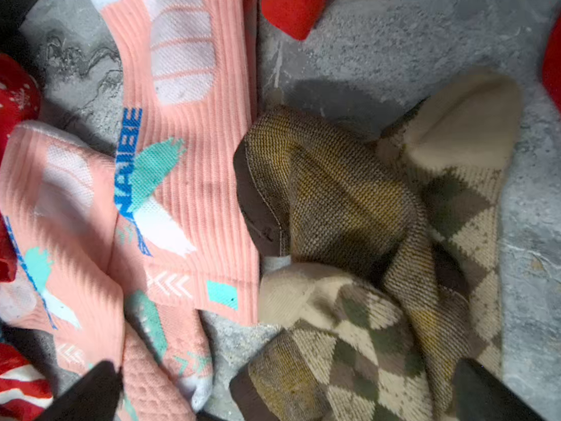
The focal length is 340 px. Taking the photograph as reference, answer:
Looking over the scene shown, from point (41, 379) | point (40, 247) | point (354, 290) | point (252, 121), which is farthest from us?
point (41, 379)

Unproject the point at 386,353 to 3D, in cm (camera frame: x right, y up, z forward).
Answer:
(4.3, -5.3, 14.0)

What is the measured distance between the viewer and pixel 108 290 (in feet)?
0.767

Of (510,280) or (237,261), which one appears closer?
(510,280)

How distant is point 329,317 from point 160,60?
5.91 inches

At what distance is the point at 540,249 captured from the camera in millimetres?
148

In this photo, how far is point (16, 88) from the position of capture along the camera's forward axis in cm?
24.0

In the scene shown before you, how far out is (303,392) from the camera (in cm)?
19.7

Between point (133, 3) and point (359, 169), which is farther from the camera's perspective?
point (133, 3)

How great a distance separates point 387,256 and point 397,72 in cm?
8.2

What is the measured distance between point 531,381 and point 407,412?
0.208 feet

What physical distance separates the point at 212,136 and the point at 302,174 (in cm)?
6.0

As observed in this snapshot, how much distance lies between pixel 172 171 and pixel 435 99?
0.139 metres

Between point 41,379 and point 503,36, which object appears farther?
point 41,379

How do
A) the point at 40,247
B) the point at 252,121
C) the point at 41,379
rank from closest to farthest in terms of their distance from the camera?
1. the point at 252,121
2. the point at 40,247
3. the point at 41,379

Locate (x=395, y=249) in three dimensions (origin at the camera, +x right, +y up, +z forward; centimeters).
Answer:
(4.8, -1.5, 14.1)

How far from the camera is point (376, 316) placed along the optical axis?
0.444ft

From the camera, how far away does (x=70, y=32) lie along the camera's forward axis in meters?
0.245

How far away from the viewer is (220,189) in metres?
0.189

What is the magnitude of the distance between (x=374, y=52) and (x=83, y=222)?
0.222 meters

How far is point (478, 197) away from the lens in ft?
0.473

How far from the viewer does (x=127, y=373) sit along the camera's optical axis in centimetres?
24.1

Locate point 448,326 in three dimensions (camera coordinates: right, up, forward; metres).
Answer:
(0.071, -0.045, 0.143)
